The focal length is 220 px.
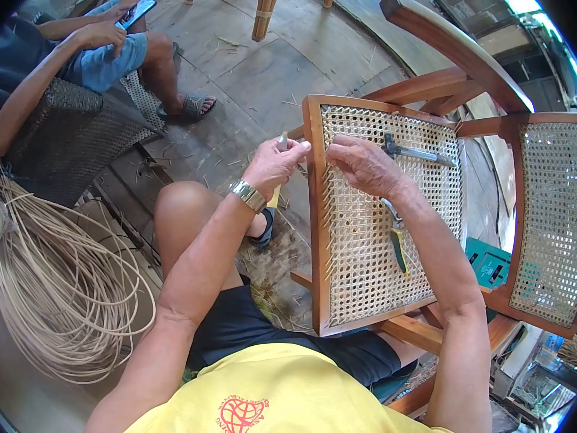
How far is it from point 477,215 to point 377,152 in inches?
48.95

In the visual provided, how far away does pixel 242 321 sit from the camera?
42.3 centimetres

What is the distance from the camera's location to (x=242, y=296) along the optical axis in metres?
0.434

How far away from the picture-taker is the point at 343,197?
0.413 metres

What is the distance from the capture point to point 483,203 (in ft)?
3.388

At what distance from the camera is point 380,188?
32.3 centimetres

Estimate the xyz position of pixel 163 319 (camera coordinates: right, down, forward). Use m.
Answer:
(-0.178, 0.146, 0.255)

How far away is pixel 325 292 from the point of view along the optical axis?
0.423m

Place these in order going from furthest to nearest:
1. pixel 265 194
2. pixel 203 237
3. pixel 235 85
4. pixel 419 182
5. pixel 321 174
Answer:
pixel 235 85 → pixel 419 182 → pixel 321 174 → pixel 265 194 → pixel 203 237

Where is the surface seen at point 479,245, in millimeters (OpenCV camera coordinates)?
(1108, 147, 917)

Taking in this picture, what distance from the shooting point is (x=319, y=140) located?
39.4 centimetres

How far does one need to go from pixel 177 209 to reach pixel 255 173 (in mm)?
138

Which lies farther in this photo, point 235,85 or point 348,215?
point 235,85

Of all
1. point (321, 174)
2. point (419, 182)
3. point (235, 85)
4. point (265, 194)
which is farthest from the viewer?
point (235, 85)

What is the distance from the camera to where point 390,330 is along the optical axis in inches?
17.97

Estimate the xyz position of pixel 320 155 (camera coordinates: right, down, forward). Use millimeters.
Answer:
(60, -113, 397)

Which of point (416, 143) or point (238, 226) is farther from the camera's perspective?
point (416, 143)

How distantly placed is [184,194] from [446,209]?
596mm

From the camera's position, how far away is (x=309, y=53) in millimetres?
803

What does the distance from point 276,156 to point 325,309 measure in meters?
0.313

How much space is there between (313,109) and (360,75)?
0.720 m

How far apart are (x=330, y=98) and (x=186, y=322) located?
469 millimetres
